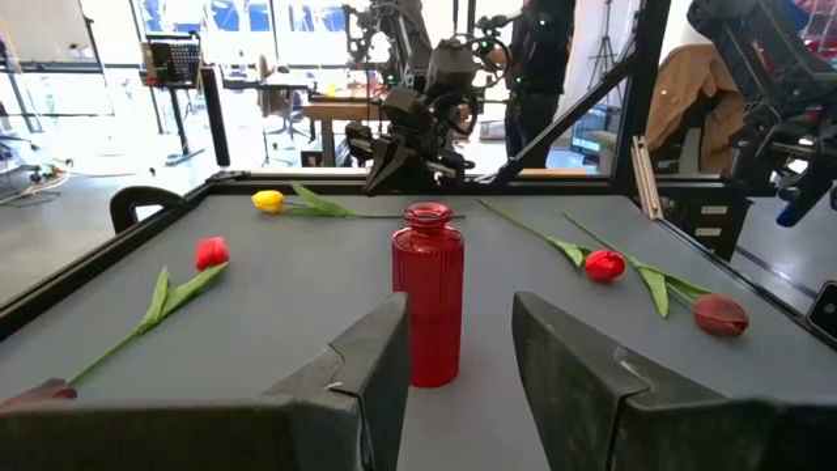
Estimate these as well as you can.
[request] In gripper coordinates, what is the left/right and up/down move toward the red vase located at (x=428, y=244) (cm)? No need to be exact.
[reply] left by 1, down by 4
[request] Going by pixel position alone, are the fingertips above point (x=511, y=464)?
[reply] yes
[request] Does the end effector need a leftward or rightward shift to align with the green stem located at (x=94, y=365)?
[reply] left
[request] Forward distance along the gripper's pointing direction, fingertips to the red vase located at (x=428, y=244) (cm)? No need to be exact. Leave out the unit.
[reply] 17
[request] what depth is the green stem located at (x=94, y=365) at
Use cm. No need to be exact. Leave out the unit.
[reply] 34
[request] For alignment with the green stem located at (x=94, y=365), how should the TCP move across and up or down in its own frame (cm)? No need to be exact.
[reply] left by 28, down by 16
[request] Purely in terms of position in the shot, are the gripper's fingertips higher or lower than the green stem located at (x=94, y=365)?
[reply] higher
